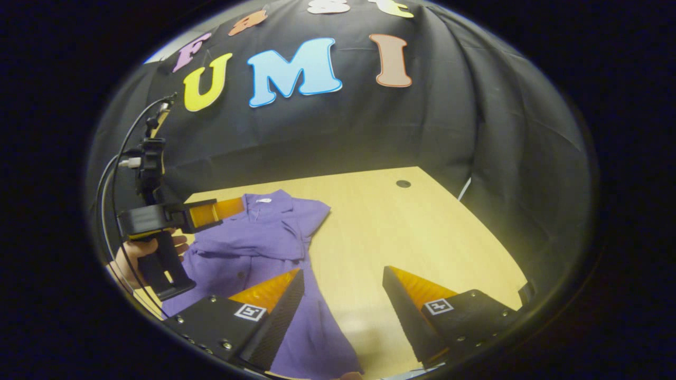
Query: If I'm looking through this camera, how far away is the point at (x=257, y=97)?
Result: 49.2 centimetres.
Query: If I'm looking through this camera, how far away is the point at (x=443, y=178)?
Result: 66.6 centimetres.
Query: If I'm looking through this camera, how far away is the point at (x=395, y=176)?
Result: 62.6 centimetres.
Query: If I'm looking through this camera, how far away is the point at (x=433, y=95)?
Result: 48.8 centimetres.
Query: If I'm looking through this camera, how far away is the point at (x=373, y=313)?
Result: 20.7 centimetres.
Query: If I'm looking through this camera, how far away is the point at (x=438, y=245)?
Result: 31.7 centimetres.
